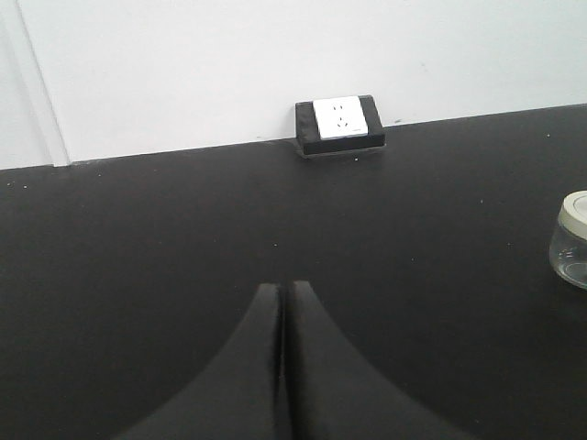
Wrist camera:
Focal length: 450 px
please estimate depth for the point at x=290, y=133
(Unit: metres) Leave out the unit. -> 0.865
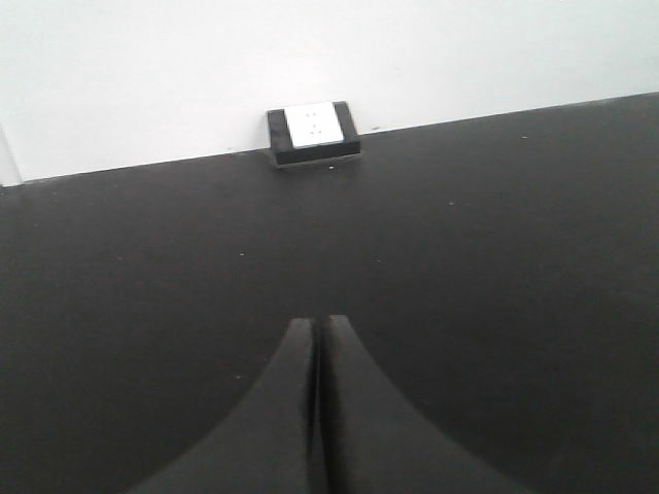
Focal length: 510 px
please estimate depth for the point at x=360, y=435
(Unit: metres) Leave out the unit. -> 0.070
